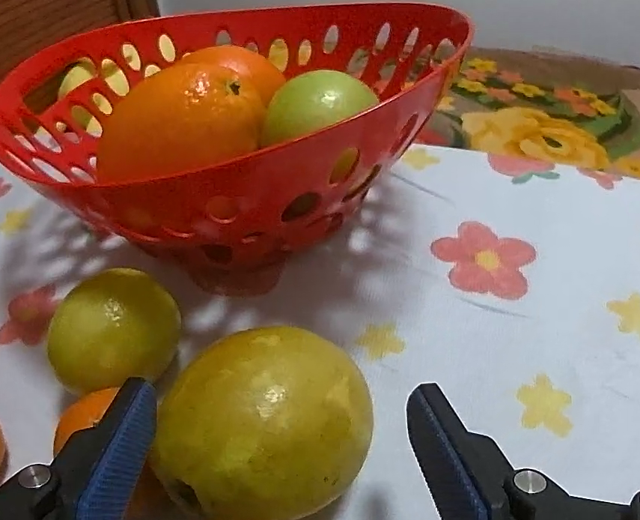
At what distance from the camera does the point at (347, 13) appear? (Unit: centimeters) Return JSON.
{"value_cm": 27.3}
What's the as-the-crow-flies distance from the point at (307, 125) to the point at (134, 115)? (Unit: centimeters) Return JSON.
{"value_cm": 7.2}
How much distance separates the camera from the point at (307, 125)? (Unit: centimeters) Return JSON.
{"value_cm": 16.1}
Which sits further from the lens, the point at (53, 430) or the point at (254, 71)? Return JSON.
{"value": "point at (254, 71)"}
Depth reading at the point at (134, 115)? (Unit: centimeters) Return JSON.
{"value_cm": 17.1}
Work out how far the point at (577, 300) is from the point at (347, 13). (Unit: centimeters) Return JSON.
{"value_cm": 22.1}
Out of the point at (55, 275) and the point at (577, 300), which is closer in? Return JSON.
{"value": "point at (577, 300)"}
